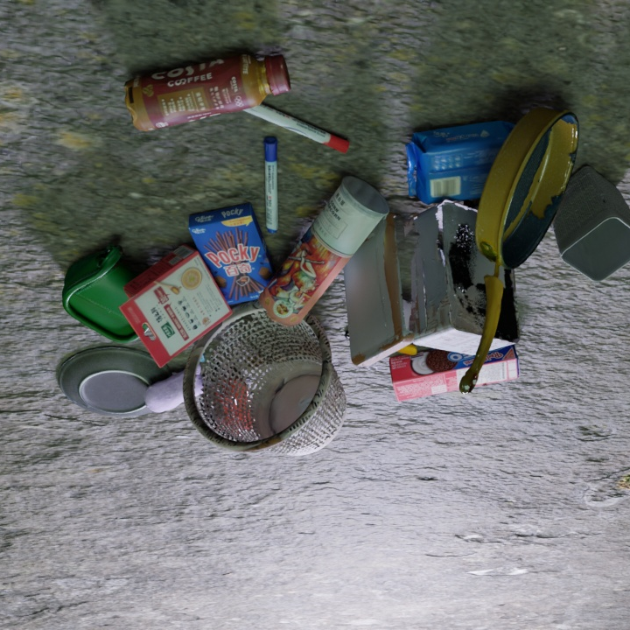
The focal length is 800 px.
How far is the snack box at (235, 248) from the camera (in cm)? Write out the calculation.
Opposite edges: (216, 209), (248, 301)
Physical size across the view ~ 13.3 cm
Size in the image = sqrt((248 - 216)**2 + (301 - 209)**2) = 97 px
Distance from the camera = focal length * physical size / size in the image = 800 * 13.3 / 97 = 109.7 cm
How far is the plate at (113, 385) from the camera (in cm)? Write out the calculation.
Opposite edges: (69, 355), (165, 378)
Physical size across the view ~ 15.8 cm
Size in the image = sqrt((165 - 69)**2 + (378 - 355)**2) = 99 px
Distance from the camera = focal length * physical size / size in the image = 800 * 15.8 / 99 = 127.7 cm
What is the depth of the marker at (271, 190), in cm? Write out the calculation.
Opposite edges: (270, 136), (271, 233)
Physical size across the view ~ 12.3 cm
Size in the image = sqrt((271 - 270)**2 + (233 - 136)**2) = 97 px
Distance from the camera = focal length * physical size / size in the image = 800 * 12.3 / 97 = 101.4 cm
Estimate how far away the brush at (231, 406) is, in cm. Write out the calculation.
Opposite edges: (229, 378), (237, 441)
Physical size across the view ~ 10.4 cm
Size in the image = sqrt((237 - 229)**2 + (441 - 378)**2) = 64 px
Distance from the camera = focal length * physical size / size in the image = 800 * 10.4 / 64 = 130.0 cm
